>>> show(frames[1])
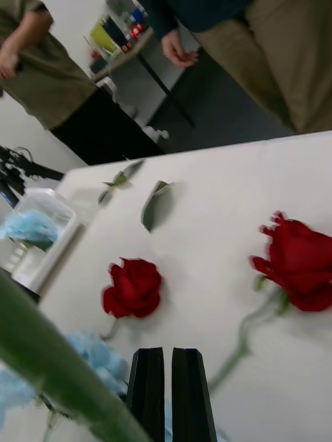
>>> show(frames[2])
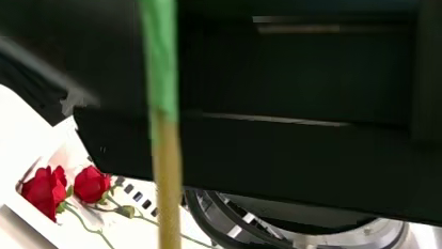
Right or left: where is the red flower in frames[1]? right
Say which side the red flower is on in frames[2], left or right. left
